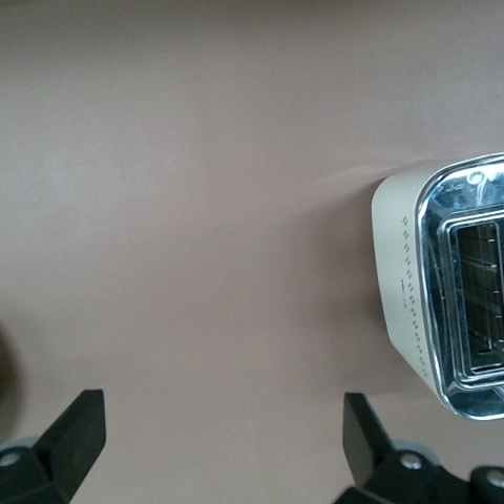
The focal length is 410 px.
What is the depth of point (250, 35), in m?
0.503
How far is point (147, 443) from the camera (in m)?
0.590
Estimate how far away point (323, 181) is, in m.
0.531
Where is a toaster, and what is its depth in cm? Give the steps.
Position in the image: (444, 219)
Endpoints: (473, 158), (498, 417)
Span in pixels = √((498 - 473)² + (417 - 158)²) = 260 px
Real span ≈ 24.4 cm
Depth = focal length · real span / span in pixels = 410 · 24.4 / 260 = 38.5 cm
